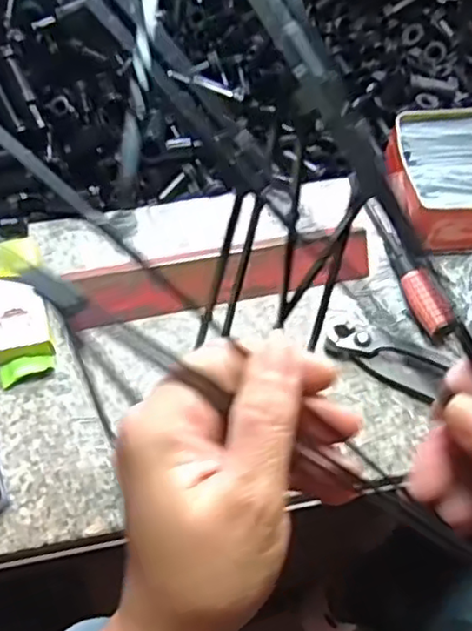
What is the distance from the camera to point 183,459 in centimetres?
20.9

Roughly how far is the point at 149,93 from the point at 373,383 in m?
0.31

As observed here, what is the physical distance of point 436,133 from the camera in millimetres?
561

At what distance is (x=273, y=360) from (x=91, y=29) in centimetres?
44.7

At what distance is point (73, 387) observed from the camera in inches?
18.06

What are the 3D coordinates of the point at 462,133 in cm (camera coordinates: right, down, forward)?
(18.2, -14.0, 56.5)

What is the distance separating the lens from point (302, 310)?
49.8 cm

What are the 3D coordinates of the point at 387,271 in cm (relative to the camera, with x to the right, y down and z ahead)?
(11.6, -2.9, 52.1)

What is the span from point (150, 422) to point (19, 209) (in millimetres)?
370

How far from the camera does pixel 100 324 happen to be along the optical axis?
19.18 inches

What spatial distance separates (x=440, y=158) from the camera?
1.804 ft

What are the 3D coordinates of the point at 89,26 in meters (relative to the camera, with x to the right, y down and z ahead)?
(-0.121, -0.228, 0.574)

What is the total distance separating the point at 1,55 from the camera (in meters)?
0.54

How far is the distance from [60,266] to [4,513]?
0.650 ft

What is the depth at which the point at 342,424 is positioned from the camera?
234 mm

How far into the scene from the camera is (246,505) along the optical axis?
0.651ft
